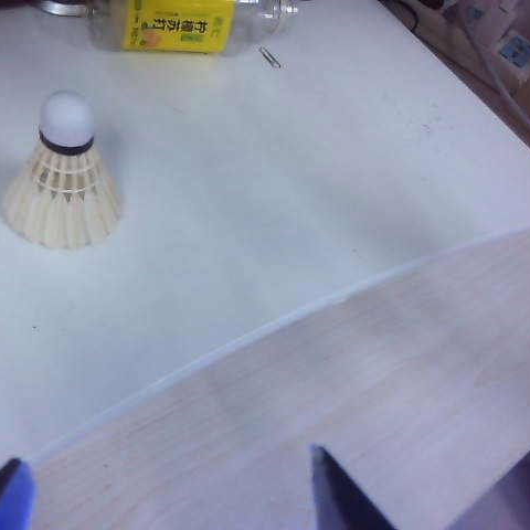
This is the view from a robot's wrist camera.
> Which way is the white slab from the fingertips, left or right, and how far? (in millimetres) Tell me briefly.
Just about 54 mm to the right.
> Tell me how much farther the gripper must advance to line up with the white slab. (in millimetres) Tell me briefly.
The white slab: 282 mm.
